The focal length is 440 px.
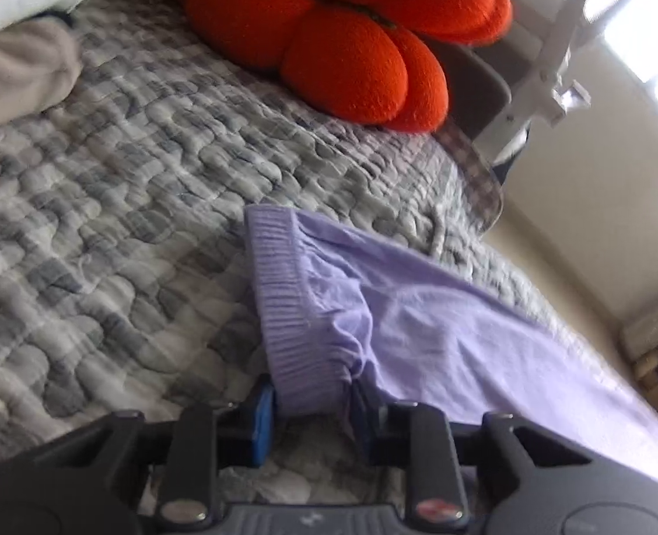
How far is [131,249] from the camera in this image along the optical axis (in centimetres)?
17.7

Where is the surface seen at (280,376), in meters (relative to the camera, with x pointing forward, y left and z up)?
(0.146, 0.017, -0.037)

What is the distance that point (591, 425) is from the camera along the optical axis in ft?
0.847

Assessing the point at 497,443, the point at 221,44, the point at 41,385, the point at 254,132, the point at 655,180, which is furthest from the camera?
the point at 655,180

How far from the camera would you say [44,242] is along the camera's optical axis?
0.151 meters

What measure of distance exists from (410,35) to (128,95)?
36.8cm

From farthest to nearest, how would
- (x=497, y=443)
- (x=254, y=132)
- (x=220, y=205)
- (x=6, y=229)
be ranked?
(x=254, y=132), (x=220, y=205), (x=6, y=229), (x=497, y=443)

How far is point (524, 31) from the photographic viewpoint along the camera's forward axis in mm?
739

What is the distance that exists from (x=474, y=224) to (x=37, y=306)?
0.628 metres

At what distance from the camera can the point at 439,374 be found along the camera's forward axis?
18.9 cm

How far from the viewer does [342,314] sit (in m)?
0.171

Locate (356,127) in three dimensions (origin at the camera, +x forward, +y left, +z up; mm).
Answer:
(424, -28, 141)

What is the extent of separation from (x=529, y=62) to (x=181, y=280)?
0.871 m

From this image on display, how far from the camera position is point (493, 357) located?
0.224 meters

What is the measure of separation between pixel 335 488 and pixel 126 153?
0.191m

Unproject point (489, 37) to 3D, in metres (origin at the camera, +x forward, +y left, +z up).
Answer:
(0.455, -0.197, 0.281)

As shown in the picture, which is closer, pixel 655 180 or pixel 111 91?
pixel 111 91

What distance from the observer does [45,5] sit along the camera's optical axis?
0.153 m

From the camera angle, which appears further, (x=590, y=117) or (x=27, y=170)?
(x=590, y=117)

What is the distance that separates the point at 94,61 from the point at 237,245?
16.7 cm

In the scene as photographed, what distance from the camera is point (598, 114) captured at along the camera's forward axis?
5.862 ft

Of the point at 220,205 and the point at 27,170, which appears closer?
the point at 27,170

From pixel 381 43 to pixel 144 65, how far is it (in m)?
0.227
